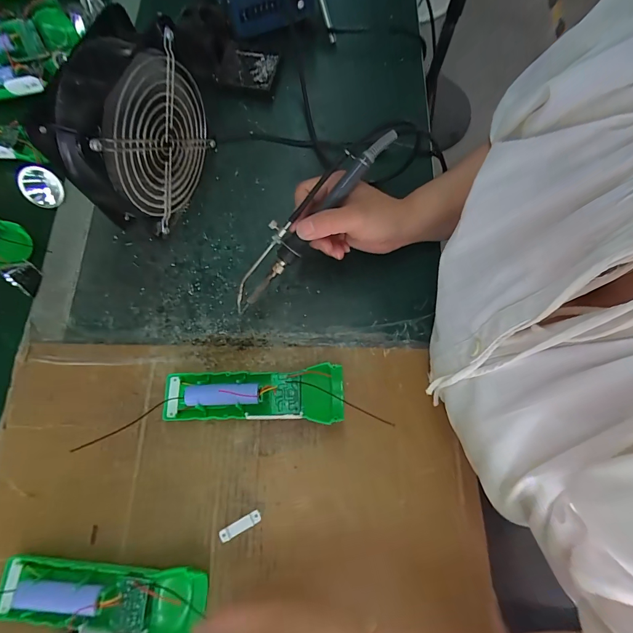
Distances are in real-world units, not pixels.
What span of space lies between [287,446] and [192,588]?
12.2 cm

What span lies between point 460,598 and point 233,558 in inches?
6.99

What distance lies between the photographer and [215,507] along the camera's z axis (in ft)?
1.006

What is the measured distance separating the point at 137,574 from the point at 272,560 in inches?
4.10

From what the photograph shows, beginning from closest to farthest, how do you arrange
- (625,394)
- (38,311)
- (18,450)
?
(625,394) → (18,450) → (38,311)

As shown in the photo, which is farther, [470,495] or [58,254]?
[58,254]

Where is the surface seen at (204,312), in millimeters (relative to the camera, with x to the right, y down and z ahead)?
(-116, -4, 366)

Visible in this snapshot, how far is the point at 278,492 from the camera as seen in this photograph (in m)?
0.311

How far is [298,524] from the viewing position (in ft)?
0.989

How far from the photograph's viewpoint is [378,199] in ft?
1.061

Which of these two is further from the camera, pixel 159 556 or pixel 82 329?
pixel 82 329

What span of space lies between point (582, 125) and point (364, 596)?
35.1 cm

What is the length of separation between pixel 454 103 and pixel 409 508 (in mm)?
1056

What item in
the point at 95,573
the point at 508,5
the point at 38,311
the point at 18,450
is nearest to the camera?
the point at 95,573

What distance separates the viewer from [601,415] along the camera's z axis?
0.178m

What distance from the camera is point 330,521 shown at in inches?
11.90

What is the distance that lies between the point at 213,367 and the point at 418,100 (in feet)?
1.557

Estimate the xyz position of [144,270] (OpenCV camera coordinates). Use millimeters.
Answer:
(-183, -49, 376)

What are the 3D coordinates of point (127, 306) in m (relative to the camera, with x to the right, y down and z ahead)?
(-0.194, -0.010, 0.363)

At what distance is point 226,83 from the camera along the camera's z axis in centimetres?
40.7

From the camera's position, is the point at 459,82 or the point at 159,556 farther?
the point at 459,82

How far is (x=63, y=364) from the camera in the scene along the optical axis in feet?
1.106

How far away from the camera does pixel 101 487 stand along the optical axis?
313mm
